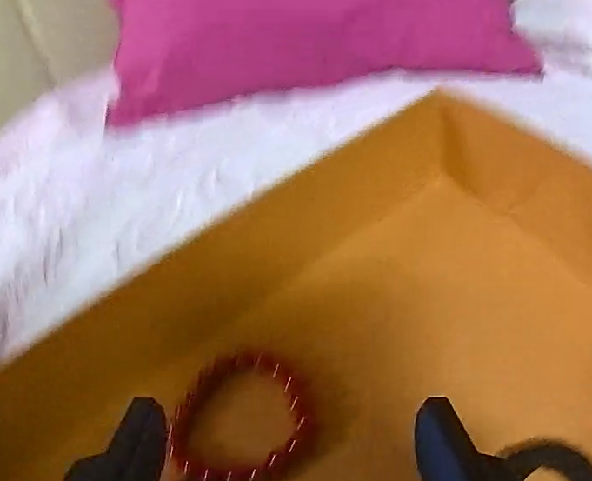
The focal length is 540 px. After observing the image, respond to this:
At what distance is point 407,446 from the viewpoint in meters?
0.19

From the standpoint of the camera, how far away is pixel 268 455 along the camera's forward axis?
0.645 ft

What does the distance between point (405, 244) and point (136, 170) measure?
0.637 feet

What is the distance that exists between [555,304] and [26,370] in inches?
9.21

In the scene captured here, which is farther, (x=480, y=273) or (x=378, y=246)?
(x=378, y=246)

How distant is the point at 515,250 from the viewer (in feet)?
0.83

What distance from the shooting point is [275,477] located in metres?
0.19

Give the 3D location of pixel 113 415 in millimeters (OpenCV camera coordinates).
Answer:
(-83, 79, 223)

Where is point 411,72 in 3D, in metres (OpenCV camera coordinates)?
(0.099, -0.145, 0.438)

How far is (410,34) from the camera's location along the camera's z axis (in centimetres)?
41.5

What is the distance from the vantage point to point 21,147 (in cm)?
39.0

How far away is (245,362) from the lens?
0.23 meters

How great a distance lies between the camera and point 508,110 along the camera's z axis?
39.4 cm

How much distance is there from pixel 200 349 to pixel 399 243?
11.2 centimetres

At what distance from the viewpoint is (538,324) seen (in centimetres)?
22.3

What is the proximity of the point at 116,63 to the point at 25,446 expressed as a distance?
1.002 feet

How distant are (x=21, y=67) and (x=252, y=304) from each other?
1.069 feet

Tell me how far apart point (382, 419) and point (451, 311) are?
62 millimetres

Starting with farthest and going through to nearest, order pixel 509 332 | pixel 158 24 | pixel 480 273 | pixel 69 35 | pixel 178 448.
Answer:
pixel 69 35, pixel 158 24, pixel 480 273, pixel 509 332, pixel 178 448

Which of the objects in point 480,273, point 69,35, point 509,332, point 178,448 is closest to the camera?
point 178,448

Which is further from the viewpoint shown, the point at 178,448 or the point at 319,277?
the point at 319,277

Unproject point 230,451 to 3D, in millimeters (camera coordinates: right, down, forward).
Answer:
(-26, 84, 201)

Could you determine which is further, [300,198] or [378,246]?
[378,246]
